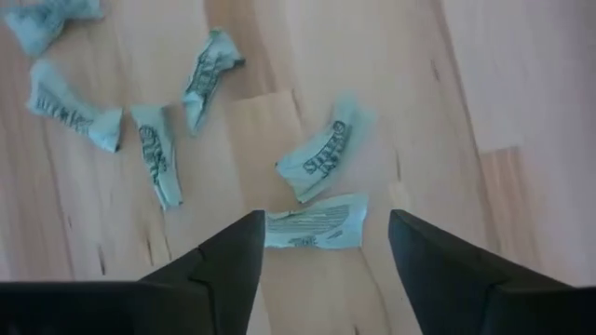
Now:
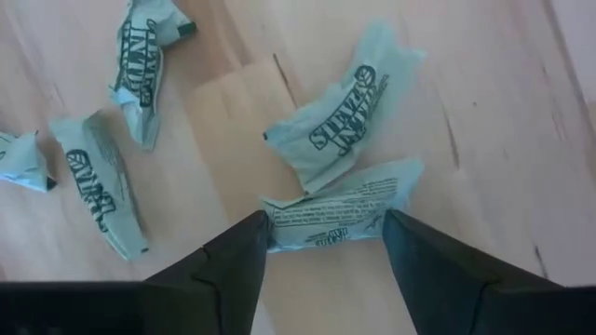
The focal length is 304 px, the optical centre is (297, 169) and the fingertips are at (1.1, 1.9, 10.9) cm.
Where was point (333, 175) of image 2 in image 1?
[317, 190]
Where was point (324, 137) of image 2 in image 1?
[313, 166]
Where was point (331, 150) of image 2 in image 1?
[317, 174]
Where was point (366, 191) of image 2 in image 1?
[329, 212]
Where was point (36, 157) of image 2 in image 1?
[118, 127]
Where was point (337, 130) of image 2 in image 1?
[322, 162]
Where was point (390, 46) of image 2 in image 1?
[356, 111]
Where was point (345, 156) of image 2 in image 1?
[325, 178]
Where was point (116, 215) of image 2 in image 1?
[166, 175]
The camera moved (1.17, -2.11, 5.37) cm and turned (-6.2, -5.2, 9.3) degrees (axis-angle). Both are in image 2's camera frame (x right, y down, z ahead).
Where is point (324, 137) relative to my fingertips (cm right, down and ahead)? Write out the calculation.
In image 1: (313, 166)
Lens distortion: small
Corrected for the turn = (313, 166) rotated by (6.2, 5.2, -9.3) degrees = (338, 128)
Disparity in x = 338 - 324 = 14 px
Pixels from centre = 338 - 297 = 41 px
Depth = (focal length * move right - pixels from centre * move ahead) / disparity = (304 * 1.17 - 41 * 5.37) / 14 = (355.68 - 220.17) / 14 = 135.51 / 14 = 9.7 cm
Right of the camera = (x - centre x) * depth / focal length = (324 - 297) * 9.7 / 304 = 0.9 cm
Down from the camera = (y - centre y) * depth / focal length = (137 - 169) * 9.7 / 304 = -1.0 cm
Offset = (right, down, depth) - fingertips = (0.9, -1.0, 9.7) - (1.1, 1.9, 10.9) = (-0.2, -2.9, -1.2) cm
Is that point where the fingertips would close? no
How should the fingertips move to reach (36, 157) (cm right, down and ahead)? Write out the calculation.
In image 1: (118, 127)
Lens distortion: small
Corrected for the turn = (118, 127) rotated by (6.2, 5.2, -9.3) degrees = (144, 122)
Disparity in x = 144 - 36 = 108 px
Pixels from centre = 144 - 297 = -153 px
Depth = (focal length * move right - pixels from centre * move ahead) / disparity = (304 * 1.17 - (-153) * 5.37) / 108 = (355.68 - (-821.61)) / 108 = 1177.29 / 108 = 10.9 cm
Right of the camera = (x - centre x) * depth / focal length = (36 - 297) * 10.9 / 304 = -9.4 cm
Down from the camera = (y - centre y) * depth / focal length = (157 - 169) * 10.9 / 304 = -0.4 cm
Offset = (right, down, depth) - fingertips = (-9.4, -0.4, 10.9) - (1.1, 1.9, 10.9) = (-10.5, -2.3, 0.0) cm
Is that point where the fingertips would close? no
